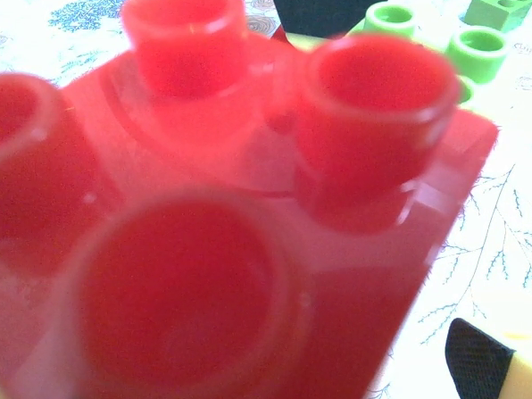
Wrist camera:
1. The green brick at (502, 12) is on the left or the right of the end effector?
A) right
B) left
A)
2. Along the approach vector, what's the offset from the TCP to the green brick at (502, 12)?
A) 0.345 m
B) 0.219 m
B)
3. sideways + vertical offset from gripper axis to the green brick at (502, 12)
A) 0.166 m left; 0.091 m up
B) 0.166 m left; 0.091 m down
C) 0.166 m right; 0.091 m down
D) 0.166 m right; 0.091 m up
D)
